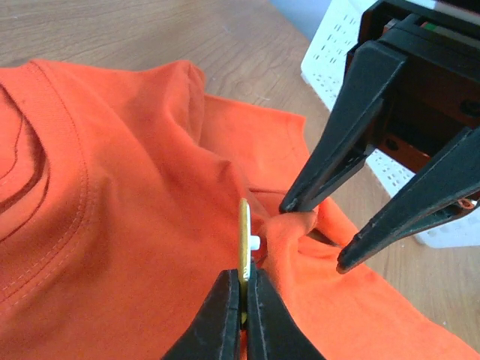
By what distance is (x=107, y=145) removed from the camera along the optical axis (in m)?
0.160

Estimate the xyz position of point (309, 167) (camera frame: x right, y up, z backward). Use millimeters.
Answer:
(30, 6, -123)

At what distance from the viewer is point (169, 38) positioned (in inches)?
10.07

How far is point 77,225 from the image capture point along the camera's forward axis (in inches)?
5.10

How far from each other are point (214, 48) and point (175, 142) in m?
0.163

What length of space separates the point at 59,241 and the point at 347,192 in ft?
0.820

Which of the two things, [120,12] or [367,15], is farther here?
[120,12]

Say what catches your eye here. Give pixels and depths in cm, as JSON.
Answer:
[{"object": "brooch", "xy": [243, 240], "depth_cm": 8.7}]

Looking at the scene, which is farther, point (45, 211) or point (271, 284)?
point (45, 211)

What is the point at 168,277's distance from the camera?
14.1 cm

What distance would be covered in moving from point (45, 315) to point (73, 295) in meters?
0.011

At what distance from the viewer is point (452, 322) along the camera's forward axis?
0.273 meters

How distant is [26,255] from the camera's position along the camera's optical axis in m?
0.112

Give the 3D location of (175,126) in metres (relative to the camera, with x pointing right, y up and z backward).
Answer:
(-0.037, 0.033, -0.176)

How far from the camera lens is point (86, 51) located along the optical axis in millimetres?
193

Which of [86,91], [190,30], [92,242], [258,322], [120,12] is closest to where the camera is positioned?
[258,322]

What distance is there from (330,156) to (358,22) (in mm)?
258

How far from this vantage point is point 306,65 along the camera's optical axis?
0.379m
